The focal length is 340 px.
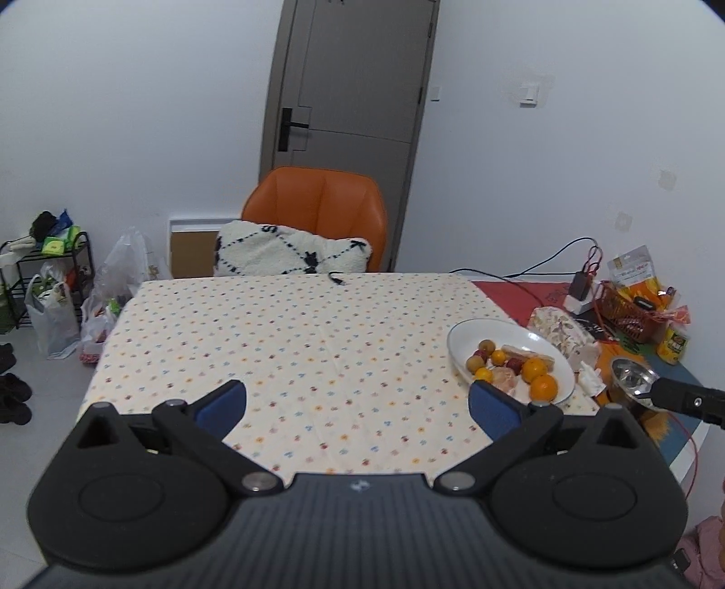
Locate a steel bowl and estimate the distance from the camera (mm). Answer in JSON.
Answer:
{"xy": [627, 372], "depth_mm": 452}

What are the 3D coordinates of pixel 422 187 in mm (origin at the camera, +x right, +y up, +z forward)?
(360, 653, 1807)

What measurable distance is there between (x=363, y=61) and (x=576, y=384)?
1.788 m

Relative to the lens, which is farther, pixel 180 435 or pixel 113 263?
pixel 113 263

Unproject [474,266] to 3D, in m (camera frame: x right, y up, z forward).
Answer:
(0.518, 0.164, 1.451)

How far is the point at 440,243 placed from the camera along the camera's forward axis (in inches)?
66.27

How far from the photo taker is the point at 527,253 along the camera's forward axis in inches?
45.40

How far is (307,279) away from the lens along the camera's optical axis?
2.163 feet

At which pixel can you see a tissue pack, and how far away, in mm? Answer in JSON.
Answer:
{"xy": [559, 329], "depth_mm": 514}

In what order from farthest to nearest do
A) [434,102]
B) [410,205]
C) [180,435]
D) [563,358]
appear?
1. [410,205]
2. [434,102]
3. [563,358]
4. [180,435]

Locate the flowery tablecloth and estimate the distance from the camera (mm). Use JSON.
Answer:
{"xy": [289, 335], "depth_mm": 484}

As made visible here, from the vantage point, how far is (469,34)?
4.030 ft

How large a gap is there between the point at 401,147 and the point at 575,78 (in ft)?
3.748

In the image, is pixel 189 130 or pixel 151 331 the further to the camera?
pixel 189 130

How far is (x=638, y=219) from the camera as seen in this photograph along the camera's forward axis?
2.290 ft

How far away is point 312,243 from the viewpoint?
39.77 inches

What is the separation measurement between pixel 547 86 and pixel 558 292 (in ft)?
2.595

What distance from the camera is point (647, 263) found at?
25.28 inches

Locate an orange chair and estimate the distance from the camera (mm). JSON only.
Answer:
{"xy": [316, 204], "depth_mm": 1086}

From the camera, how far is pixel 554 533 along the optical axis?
0.039 meters

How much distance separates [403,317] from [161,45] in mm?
1760
